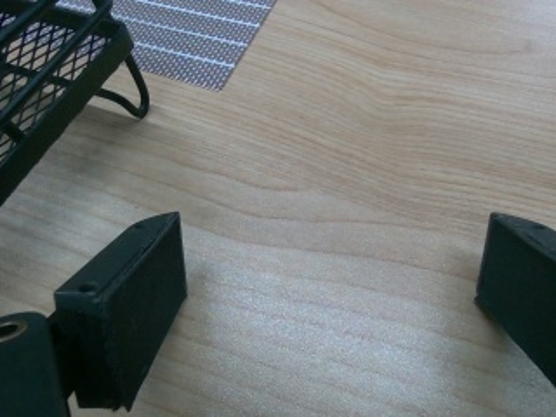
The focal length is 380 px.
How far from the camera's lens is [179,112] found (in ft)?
0.445

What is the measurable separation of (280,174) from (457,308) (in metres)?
0.064

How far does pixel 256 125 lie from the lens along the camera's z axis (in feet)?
0.430

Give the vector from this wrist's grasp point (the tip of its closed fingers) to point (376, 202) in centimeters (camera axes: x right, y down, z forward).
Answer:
(1.5, -0.8, 0.3)

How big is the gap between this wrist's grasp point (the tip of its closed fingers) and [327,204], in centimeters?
0.8

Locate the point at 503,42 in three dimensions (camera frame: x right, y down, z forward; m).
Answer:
(0.090, -0.067, 0.146)

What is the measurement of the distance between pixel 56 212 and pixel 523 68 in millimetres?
172

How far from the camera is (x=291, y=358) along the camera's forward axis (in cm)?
9.5

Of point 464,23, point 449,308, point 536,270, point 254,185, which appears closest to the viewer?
point 536,270

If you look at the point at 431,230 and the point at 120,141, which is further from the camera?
the point at 120,141

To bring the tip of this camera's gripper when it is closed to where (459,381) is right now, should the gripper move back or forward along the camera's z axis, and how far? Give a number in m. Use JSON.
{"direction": "back", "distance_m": 0.022}

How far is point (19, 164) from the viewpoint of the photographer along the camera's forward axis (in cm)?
8.7

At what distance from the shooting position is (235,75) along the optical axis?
14.3 cm

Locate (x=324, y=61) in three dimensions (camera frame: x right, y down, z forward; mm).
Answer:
(18, -57, 145)

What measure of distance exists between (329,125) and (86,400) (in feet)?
0.335

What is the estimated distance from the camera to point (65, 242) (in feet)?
0.372

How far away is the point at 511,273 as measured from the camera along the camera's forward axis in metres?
0.075

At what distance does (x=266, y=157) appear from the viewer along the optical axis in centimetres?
12.5

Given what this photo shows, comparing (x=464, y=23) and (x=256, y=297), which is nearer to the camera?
(x=256, y=297)

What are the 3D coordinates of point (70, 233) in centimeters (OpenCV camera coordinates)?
(-6.1, 0.7, 11.5)

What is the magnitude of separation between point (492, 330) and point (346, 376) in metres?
0.040

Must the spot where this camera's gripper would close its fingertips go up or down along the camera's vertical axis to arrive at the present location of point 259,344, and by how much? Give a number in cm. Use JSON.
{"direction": "down", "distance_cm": 2.8}

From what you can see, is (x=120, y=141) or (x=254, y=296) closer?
(x=254, y=296)

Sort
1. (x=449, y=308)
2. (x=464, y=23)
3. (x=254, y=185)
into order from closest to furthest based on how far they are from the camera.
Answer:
(x=449, y=308) → (x=254, y=185) → (x=464, y=23)

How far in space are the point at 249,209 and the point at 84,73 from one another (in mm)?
56

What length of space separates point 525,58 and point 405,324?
4.64 inches

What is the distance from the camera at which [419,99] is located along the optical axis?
0.438 ft
